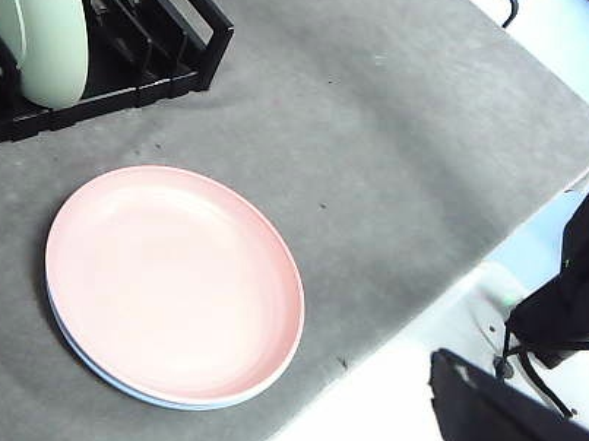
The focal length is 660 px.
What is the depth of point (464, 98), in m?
0.82
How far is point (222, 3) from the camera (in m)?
0.77
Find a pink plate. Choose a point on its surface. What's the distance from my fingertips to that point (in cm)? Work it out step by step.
Where the fingertips would meet: at (204, 373), depth ≈ 12.3 cm
Pink plate: at (174, 282), depth ≈ 51.6 cm
Ahead = object depth - fingertip depth = 51.6 - 12.3 = 39.3 cm
Right of the fingertips ≈ -2.0 cm
Down from the fingertips ≈ 2.4 cm
Total distance = sqrt(ahead^2 + right^2 + down^2) = sqrt(39.3^2 + (-2.0)^2 + 2.4^2) = 39.4 cm
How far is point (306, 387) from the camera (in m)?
0.51
